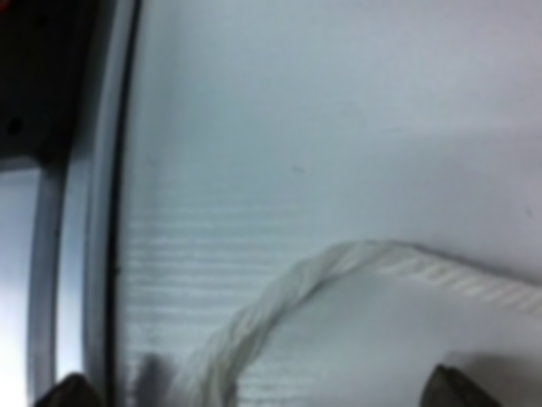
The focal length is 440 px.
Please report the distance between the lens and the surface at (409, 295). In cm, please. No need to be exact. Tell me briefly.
Roughly 11 cm from the viewpoint.
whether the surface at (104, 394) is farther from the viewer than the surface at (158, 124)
no
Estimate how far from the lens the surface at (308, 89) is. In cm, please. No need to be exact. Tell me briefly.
Maybe 13 cm.
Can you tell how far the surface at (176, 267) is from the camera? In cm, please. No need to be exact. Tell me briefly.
Depth: 12 cm.
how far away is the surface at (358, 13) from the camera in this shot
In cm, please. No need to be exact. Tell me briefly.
Estimated at 13 cm.
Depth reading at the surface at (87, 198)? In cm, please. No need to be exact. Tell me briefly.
Close to 12 cm.
